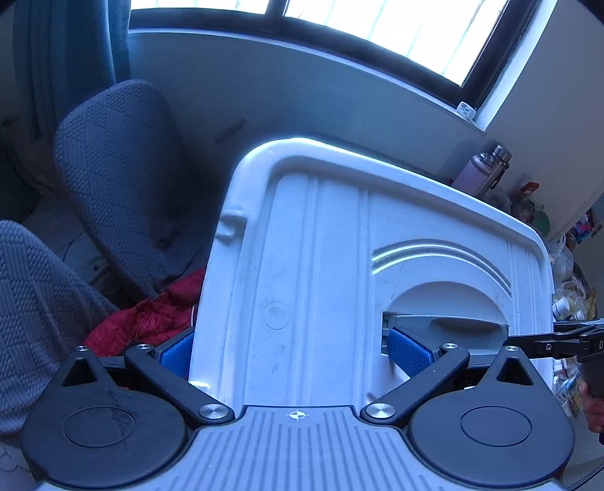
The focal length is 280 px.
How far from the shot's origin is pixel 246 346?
0.11 m

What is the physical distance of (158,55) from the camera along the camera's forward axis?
569 millimetres

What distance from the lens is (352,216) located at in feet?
0.47

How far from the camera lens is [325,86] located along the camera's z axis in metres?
0.67

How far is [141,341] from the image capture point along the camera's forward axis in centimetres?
56.1

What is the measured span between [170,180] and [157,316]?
0.40m

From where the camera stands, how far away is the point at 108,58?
0.46 meters

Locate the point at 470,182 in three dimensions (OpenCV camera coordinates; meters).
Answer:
(0.536, -0.254, 0.756)

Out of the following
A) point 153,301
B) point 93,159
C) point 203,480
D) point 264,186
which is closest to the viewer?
point 203,480

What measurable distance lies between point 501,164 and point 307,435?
100.6 cm

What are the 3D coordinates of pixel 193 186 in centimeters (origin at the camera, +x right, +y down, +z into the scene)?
(-35.6, -25.4, 87.5)

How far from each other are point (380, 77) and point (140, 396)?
0.83 m

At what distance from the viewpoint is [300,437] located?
5.4cm

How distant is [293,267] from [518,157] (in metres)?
1.05

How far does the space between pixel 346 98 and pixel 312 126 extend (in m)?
0.13

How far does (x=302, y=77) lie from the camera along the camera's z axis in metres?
0.65

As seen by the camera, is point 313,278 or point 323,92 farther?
point 323,92

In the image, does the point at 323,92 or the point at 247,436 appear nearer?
the point at 247,436

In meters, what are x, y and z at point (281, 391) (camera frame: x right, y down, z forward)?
(-0.008, 0.053, 0.109)

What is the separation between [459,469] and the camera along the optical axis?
0.04 meters

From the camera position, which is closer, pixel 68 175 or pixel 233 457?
pixel 233 457

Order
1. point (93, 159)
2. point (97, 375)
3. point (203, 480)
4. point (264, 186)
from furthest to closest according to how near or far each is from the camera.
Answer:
1. point (93, 159)
2. point (264, 186)
3. point (97, 375)
4. point (203, 480)
